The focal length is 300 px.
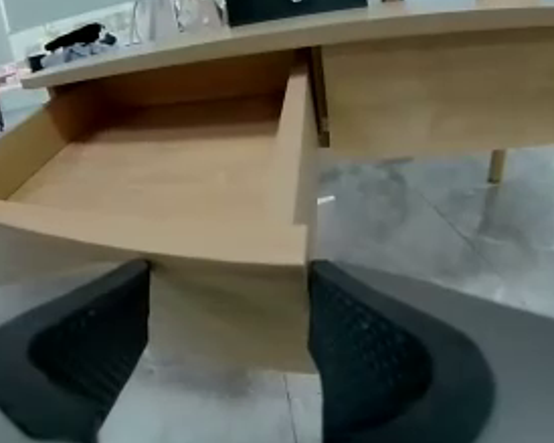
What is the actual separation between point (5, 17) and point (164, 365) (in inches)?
60.33

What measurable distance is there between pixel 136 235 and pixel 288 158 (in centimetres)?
6.7

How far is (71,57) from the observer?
85.0 centimetres

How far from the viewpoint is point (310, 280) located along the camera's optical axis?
104 mm

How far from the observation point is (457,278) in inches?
21.48

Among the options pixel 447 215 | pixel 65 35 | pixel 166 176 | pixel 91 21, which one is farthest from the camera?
pixel 91 21

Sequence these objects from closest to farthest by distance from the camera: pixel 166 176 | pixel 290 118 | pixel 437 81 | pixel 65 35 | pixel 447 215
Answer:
pixel 290 118, pixel 437 81, pixel 166 176, pixel 447 215, pixel 65 35

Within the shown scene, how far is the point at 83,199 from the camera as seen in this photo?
257 mm

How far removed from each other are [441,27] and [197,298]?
229 mm

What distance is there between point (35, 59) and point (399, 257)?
4.463 ft

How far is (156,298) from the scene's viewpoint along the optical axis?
120 millimetres

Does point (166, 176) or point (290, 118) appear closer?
point (290, 118)

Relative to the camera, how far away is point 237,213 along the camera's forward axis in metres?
0.226

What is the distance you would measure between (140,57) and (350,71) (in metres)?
0.189

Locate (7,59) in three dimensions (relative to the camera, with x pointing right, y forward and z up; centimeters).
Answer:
(-125.5, 94.5, 65.3)

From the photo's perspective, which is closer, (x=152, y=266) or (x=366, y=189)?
(x=152, y=266)

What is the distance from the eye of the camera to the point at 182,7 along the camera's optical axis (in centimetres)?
49.5

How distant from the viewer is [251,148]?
0.929 feet

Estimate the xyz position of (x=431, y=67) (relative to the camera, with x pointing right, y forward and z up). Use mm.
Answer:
(133, 221, 117)

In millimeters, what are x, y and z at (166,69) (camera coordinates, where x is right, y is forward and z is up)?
(-150, 359, 200)

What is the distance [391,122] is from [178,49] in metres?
0.199

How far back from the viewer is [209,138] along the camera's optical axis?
1.008 feet

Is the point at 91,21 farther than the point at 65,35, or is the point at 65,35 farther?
the point at 91,21
